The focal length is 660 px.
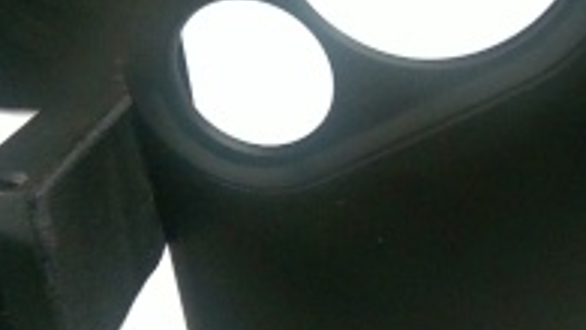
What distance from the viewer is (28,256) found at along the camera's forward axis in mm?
71

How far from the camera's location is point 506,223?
7.6cm

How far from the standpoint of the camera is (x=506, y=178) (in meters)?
0.072

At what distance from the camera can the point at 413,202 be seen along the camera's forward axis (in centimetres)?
7.6

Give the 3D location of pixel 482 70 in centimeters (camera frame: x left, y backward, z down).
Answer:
(-2.0, -6.8, -1.0)

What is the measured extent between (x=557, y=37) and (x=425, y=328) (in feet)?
0.137

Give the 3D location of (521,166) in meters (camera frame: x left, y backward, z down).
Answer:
(-0.026, -0.071, 0.000)

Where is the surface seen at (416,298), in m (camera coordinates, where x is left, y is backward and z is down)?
(-0.016, -0.083, 0.017)

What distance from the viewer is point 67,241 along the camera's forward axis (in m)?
0.073

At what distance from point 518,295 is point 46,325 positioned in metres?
0.054

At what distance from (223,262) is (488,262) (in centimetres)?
3.3

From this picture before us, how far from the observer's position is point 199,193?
0.270 feet

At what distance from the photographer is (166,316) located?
233 millimetres

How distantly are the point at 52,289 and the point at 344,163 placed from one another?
0.033 meters

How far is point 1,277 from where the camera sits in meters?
0.073

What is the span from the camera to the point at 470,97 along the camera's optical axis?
0.069 metres
